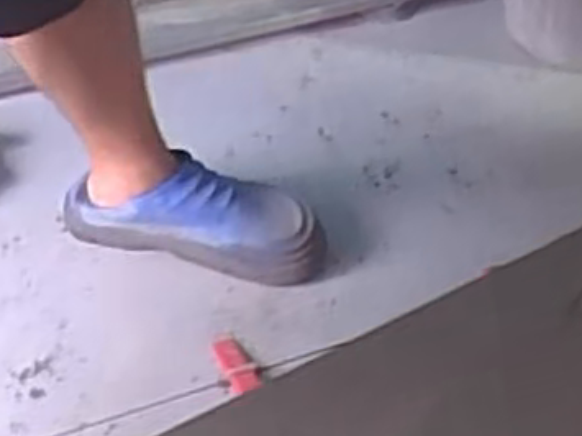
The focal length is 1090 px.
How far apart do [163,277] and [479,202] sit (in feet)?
1.173

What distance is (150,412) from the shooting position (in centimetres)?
96.9

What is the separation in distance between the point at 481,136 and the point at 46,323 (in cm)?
56.9

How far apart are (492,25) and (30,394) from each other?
0.793 metres

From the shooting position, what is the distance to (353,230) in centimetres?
114.6

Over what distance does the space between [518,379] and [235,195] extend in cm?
45.9

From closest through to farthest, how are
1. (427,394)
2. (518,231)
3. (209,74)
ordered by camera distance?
(427,394) → (518,231) → (209,74)

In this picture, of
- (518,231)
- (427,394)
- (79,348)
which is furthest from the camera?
(518,231)

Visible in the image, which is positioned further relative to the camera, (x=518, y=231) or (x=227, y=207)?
(x=518, y=231)

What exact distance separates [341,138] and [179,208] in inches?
11.52

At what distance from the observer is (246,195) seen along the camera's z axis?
106.9cm

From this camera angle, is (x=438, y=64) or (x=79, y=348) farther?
(x=438, y=64)

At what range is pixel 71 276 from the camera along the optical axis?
3.584 feet

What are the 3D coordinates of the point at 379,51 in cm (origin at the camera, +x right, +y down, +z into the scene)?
(11.5, -21.6, 140.3)

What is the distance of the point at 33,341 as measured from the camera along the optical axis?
3.353 feet

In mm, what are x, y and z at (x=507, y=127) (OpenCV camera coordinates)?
(269, -113, 1336)

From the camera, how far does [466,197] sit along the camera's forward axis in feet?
3.915

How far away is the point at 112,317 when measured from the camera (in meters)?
1.052

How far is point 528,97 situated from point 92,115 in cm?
65.7

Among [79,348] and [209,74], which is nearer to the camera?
[79,348]

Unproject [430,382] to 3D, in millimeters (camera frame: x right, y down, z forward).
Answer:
(86, 101, 667)

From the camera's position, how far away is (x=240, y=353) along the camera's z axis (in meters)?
1.004

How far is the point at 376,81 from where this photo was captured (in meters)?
1.359
